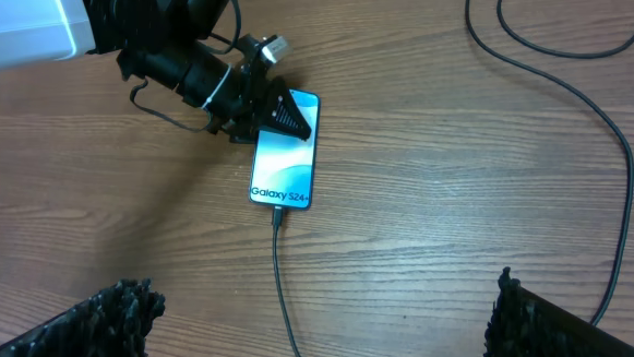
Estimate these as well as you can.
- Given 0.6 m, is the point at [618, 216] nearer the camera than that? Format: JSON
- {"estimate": true}
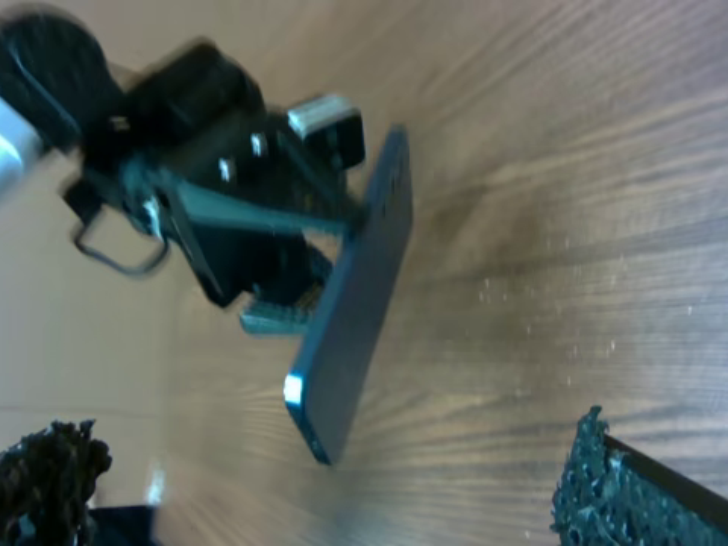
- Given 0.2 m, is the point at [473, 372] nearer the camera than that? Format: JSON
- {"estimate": false}
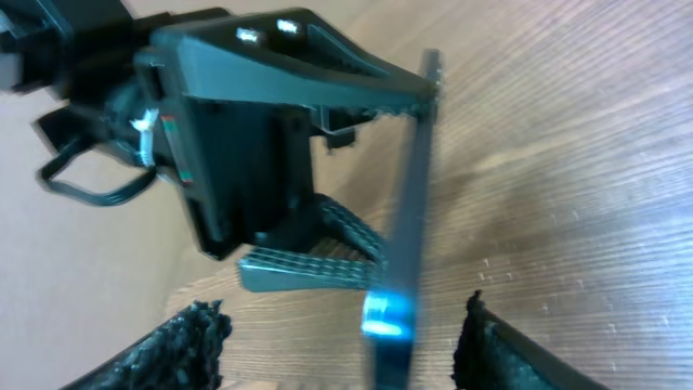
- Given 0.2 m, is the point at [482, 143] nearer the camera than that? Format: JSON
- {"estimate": false}
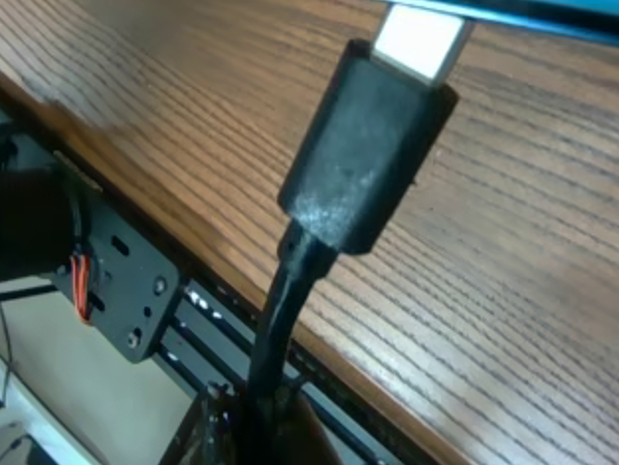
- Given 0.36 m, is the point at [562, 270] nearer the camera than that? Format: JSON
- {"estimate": true}
